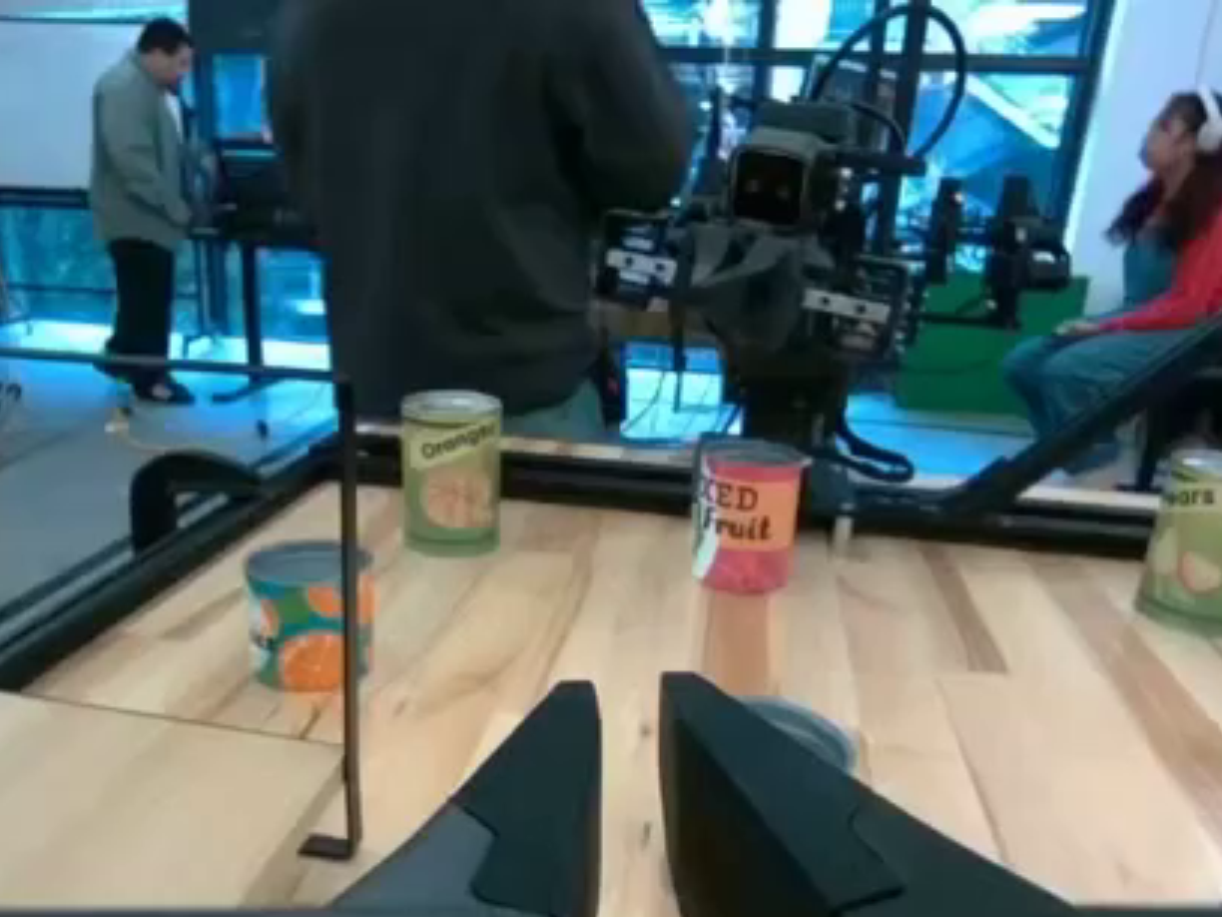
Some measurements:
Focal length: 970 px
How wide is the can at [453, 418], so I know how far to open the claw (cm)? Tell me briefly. The real width of the can at [453, 418] is roughly 6.4 cm.
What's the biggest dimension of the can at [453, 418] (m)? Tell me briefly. The true length of the can at [453, 418], not its pixel size, is 0.107 m.
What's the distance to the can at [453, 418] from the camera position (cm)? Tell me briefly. The can at [453, 418] is at a depth of 62.9 cm.
